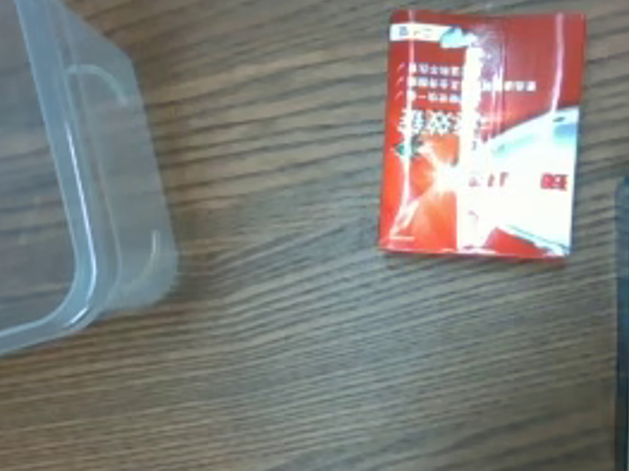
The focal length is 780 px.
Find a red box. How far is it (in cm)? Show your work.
Position in the image: (486, 70)
Opposite edges: (477, 253), (488, 17)
Size in the image = √((488 − 477)² + (253 − 17)²) = 236 px
True size ≈ 8.5 cm
Depth = focal length × true size ÷ size in the image = 780 × 8.5 ÷ 236 = 28.1 cm
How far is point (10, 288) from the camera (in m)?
0.343
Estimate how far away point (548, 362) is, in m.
0.310
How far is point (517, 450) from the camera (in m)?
0.314
